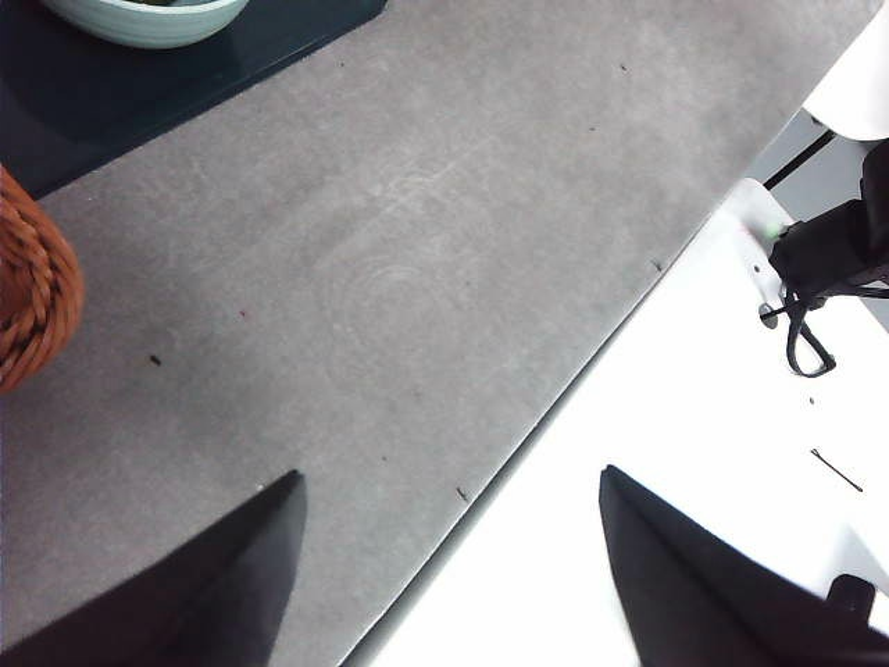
**sideways + vertical offset from gripper axis to the basket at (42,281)
No need to be exact. Answer in a sentence.**
That's 5in to the left and 1in up.

**sideways + vertical offset from gripper axis to the bowl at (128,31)
No need to be exact. Answer in a sentence.**
That's 6in to the left and 4in up.

**Does the TCP fall short of the basket after 9in along its heading? (Y/N)**
N

